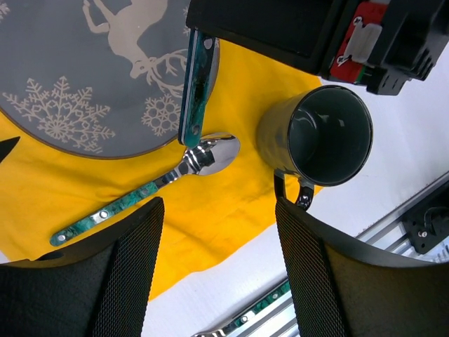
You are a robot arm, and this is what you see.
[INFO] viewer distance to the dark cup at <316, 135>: 32.8cm
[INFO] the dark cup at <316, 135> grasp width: 10.5cm
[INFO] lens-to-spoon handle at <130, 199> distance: 28.0cm
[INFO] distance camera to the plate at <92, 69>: 25.9cm
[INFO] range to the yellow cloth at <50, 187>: 25.9cm
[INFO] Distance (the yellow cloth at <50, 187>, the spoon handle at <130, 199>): 7.3cm
